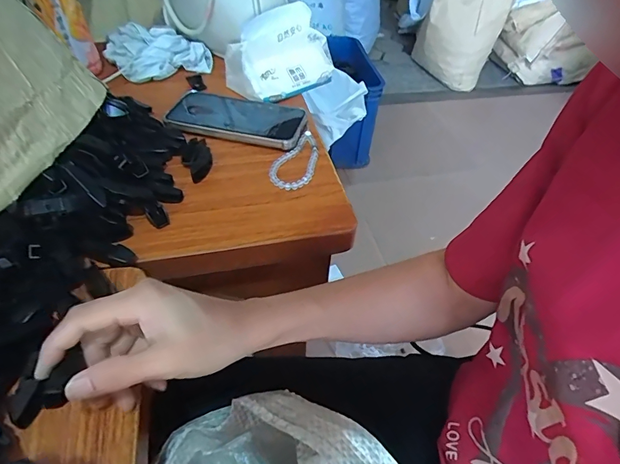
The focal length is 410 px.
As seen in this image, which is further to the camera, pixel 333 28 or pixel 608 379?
pixel 333 28

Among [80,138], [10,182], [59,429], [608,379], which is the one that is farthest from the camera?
[80,138]

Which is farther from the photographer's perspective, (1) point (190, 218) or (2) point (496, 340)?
(1) point (190, 218)

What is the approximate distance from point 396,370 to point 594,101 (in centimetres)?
30.9

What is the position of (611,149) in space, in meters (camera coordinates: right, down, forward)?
(0.144, -0.040, 0.197)

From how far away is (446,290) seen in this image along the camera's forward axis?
0.349m

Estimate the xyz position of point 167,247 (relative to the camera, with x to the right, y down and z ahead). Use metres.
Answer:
(-0.132, 0.015, 0.380)

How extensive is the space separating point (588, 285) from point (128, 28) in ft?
2.219

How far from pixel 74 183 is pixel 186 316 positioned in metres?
0.195

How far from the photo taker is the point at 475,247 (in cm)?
31.9

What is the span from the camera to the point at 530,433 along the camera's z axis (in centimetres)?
25.7

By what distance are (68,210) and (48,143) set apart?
0.192 ft

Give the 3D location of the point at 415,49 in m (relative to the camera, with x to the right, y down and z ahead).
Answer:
(0.504, -0.869, 1.958)

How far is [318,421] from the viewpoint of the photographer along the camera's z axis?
285 millimetres

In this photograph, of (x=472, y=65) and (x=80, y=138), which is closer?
(x=80, y=138)

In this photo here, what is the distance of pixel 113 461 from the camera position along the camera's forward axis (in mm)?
257

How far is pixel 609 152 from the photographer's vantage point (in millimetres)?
197

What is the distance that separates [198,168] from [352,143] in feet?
3.161

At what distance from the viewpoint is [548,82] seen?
1.891m

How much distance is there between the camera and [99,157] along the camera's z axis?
40.0cm

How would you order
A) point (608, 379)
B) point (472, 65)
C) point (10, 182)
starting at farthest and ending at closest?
point (472, 65), point (10, 182), point (608, 379)

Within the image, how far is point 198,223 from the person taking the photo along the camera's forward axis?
15.91 inches

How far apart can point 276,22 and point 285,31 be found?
1.6 centimetres
